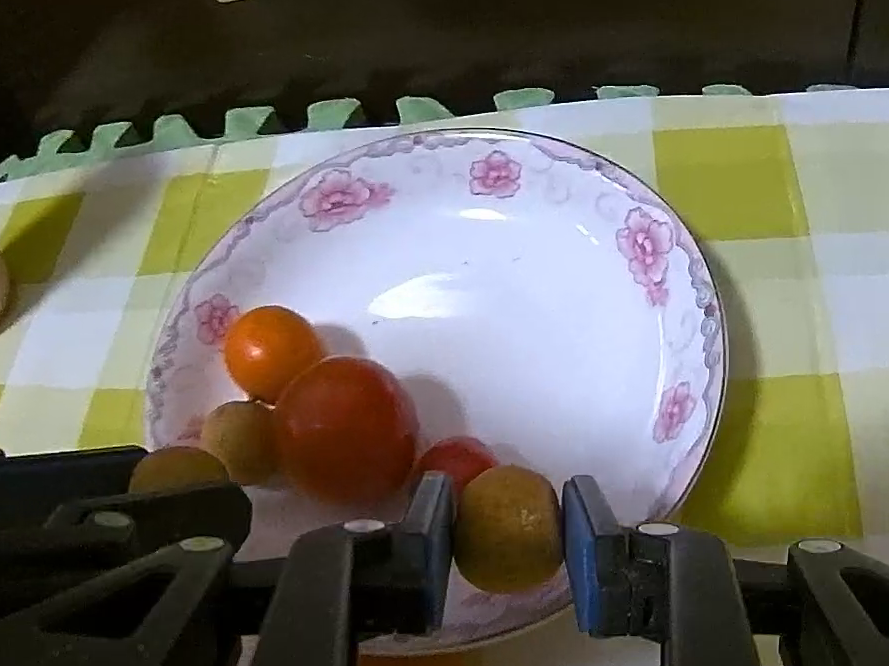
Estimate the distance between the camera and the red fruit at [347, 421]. roughly 0.201 m
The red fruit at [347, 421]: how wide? roughly 0.041 m
